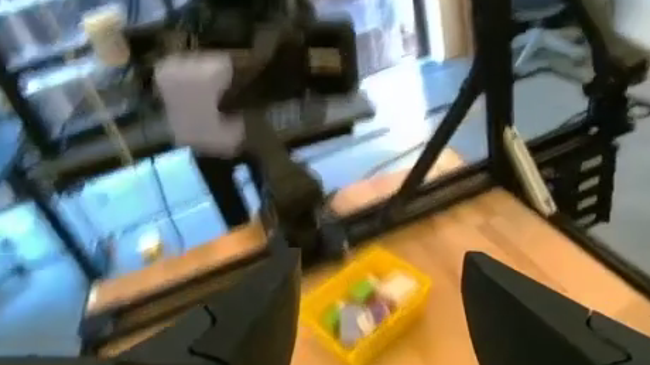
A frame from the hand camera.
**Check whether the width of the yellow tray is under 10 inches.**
Yep

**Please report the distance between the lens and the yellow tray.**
25.8 inches

